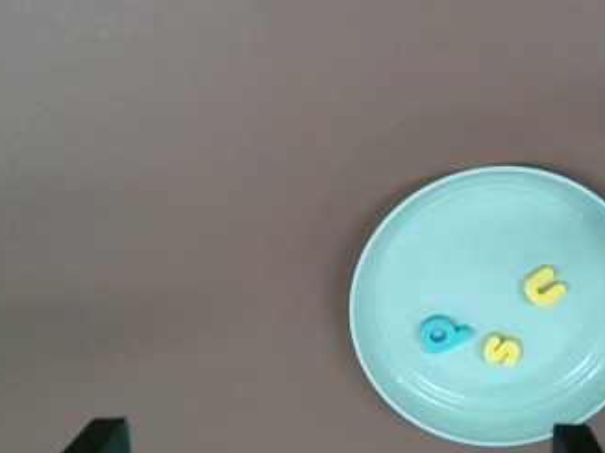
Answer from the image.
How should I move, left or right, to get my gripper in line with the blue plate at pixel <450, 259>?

right

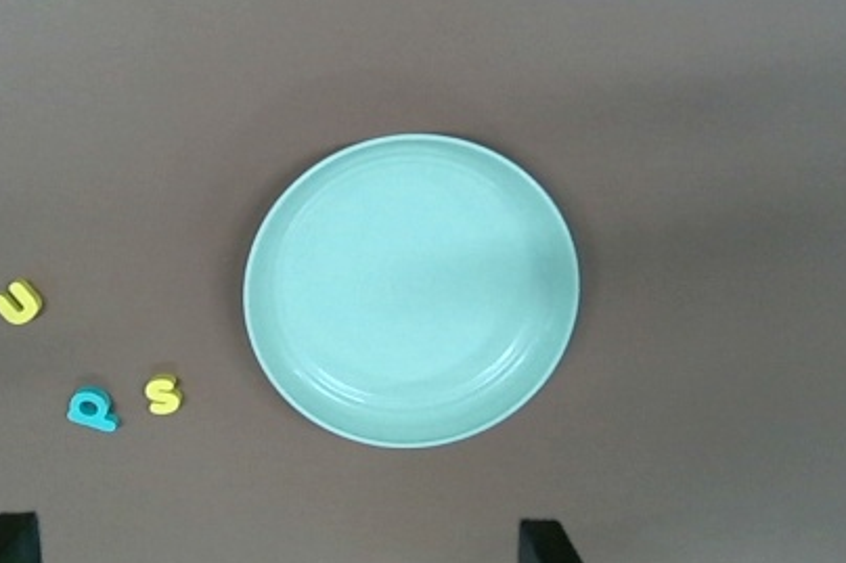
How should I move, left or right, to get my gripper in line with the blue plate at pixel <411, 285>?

right

